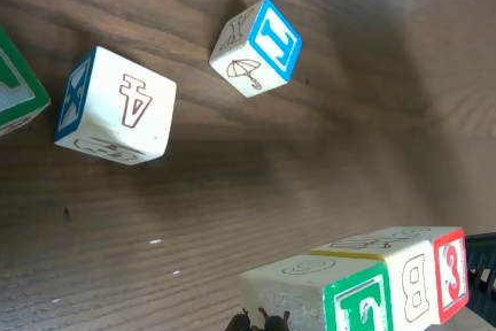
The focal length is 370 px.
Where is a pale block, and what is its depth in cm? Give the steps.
Location: (114, 123)
Edges: (66, 92), (170, 122)
Apparent size = sqrt((170 - 66)^2 + (122 - 92)^2) = 108 px
Real size ≈ 3.7 cm
Distance = focal length * real size / apparent size = 370 * 3.7 / 108 = 12.7 cm
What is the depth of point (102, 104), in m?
0.119
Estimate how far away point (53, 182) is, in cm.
13.6
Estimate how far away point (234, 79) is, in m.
0.192
